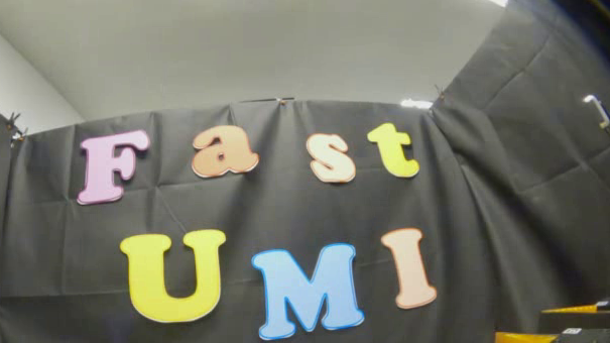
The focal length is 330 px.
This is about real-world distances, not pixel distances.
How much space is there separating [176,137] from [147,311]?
775 millimetres

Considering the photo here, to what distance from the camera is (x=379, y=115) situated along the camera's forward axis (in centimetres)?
148.3

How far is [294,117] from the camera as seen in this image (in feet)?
4.505

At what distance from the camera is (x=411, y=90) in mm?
3010

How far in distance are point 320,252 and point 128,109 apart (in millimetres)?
2765

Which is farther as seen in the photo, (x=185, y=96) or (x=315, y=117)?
(x=185, y=96)

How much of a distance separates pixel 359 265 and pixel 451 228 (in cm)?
45.9

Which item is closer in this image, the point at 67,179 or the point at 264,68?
the point at 67,179

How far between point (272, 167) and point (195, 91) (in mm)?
2025

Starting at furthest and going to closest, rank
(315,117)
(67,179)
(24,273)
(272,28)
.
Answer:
(272,28), (315,117), (67,179), (24,273)

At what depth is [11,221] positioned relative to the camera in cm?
87.1

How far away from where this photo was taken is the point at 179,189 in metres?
1.087

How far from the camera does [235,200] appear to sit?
3.587ft

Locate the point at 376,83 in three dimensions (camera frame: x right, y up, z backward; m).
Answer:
(0.735, 0.954, -2.943)

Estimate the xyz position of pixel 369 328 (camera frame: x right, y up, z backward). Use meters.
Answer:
(0.245, -0.531, -0.916)

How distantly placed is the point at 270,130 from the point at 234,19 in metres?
1.490

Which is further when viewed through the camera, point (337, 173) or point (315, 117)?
point (315, 117)

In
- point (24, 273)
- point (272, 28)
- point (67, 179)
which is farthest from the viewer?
point (272, 28)

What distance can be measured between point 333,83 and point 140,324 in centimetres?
272.0

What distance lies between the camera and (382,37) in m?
2.459

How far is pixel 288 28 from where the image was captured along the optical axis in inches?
92.48

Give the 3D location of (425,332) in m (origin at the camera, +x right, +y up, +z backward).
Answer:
(0.464, -0.549, -0.928)

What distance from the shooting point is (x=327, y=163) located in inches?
49.26
